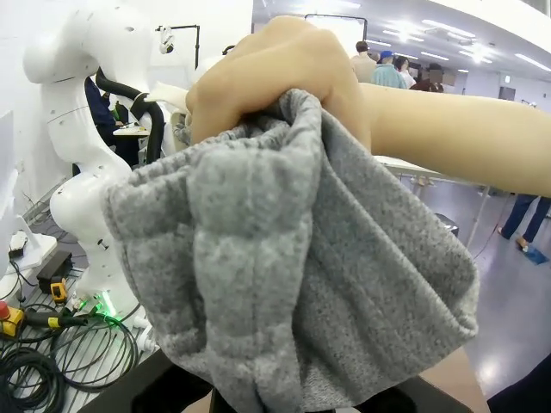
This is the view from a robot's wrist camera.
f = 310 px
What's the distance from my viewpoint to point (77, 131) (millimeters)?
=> approximately 590 mm
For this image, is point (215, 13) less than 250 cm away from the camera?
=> no
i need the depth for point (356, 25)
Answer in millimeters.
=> approximately 3808 mm
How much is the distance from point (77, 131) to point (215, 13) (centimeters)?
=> approximately 362.0 cm
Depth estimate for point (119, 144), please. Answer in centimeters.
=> approximately 256.6 cm
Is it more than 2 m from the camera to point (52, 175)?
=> yes
